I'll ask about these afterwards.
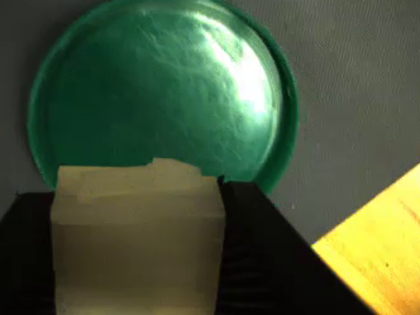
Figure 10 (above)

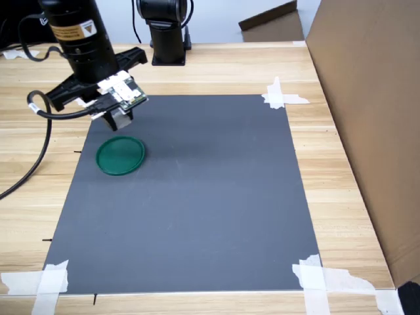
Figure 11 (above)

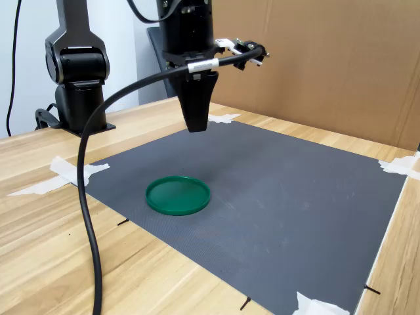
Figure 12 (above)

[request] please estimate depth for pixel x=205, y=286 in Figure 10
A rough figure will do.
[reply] Approximately 4 inches.
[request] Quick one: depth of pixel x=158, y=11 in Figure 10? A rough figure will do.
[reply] Approximately 7 inches.
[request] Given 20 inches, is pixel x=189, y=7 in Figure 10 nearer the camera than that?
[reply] Yes.
